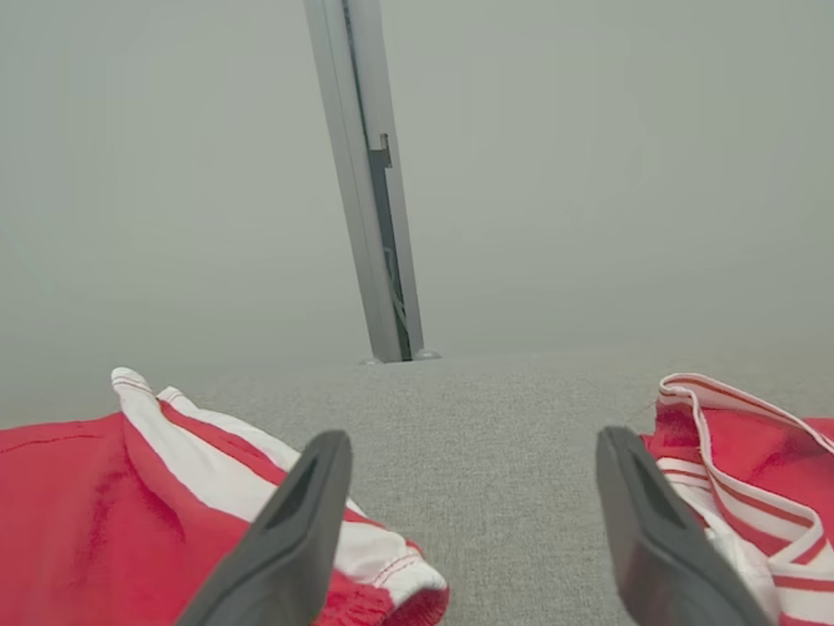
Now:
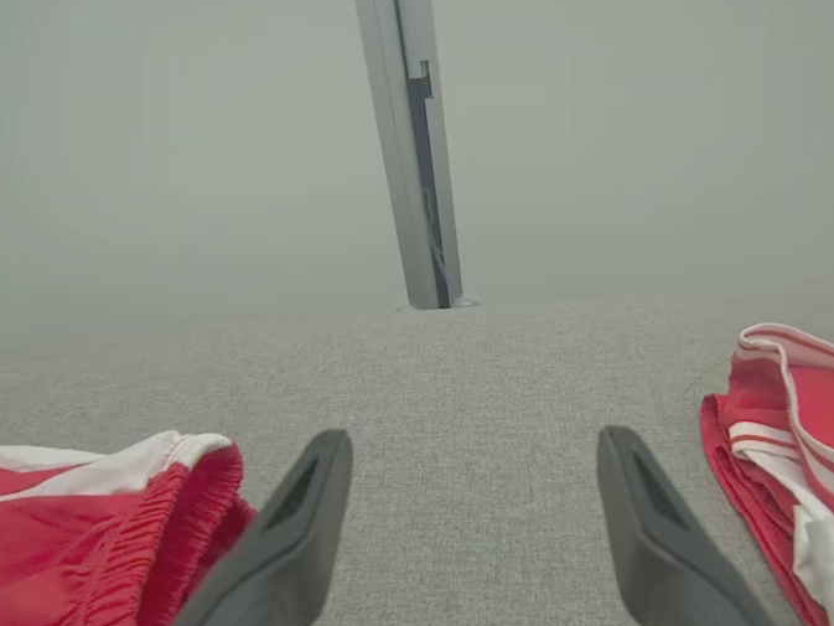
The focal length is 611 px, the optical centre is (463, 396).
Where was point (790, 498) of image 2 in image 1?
[700, 521]
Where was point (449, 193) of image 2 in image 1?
[408, 252]
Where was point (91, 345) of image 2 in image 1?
[66, 400]
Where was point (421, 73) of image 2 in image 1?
[381, 145]
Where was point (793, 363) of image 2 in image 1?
[705, 407]
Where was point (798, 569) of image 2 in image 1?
hidden
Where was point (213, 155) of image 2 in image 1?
[183, 217]
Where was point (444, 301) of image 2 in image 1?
[406, 354]
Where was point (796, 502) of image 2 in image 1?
[705, 524]
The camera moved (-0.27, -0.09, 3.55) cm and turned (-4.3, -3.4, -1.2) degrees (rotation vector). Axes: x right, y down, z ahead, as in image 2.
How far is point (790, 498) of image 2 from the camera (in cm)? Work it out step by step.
Match in image 1: (700, 521)
Lens distortion: small
Corrected for the turn = (700, 521) rotated by (4.3, 3.4, 1.2) degrees = (737, 482)
Shift in x = 737 - 790 = -53 px
Pixels from centre = 737 - 463 = 274 px
Depth = (focal length × move right - pixels from centre × move ahead) / shift = (611 × (-0.27) - 274 × 3.55) / (-53) = (-164.97 - 972.7) / (-53) = -1137.67 / (-53) = 21.5 cm
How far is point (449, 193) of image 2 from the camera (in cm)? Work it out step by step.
Match in image 1: (408, 252)
Lens distortion: small
Corrected for the turn = (408, 252) rotated by (4.3, 3.4, 1.2) degrees = (447, 202)
Shift in y = 202 - 193 = 9 px, too small to triangulate
Depth ≈ 68.8 cm
